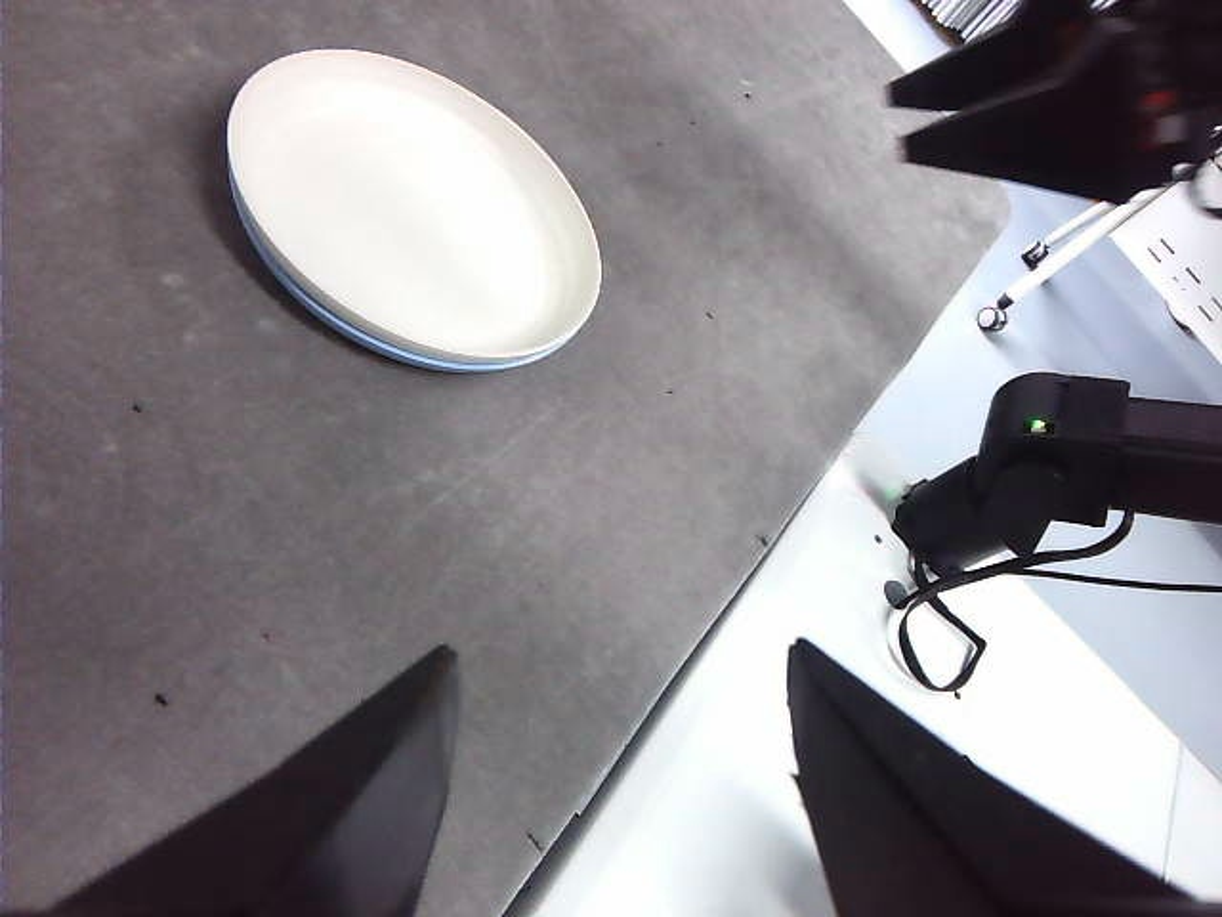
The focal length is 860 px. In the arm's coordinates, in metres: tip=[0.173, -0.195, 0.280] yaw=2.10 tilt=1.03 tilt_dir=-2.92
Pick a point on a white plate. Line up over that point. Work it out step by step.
White plate: pixel (401, 205)
Where the gripper would land: (310, 906)
Gap right in the picture ~ -0.023 m, after correcting for the viewing angle (in raw pixels, the point is right of the landing spot)
Gap up in the picture ~ 0.345 m
Picture right, in the arm's axes = (cos(yaw), sin(yaw)) = (cos(2.10), sin(2.10)) = (-0.505, 0.863)
Picture up, in the arm's axes = (-sin(yaw), cos(yaw)) = (-0.863, -0.505)
Move = gap right * picture right + gap up * picture up = -0.023 * (-0.505, 0.863) + 0.345 * (-0.863, -0.505) = (-0.286, -0.194) m
New position = tip + move = (0.173, -0.195) + (-0.286, -0.194) = (-0.113, -0.389) m
Length of the move = sqrt((-0.286)**2 + (-0.194)**2) = 0.346 m
Lined up to begin with (within 0.02 m)? 0.346 >= 0.02, so no
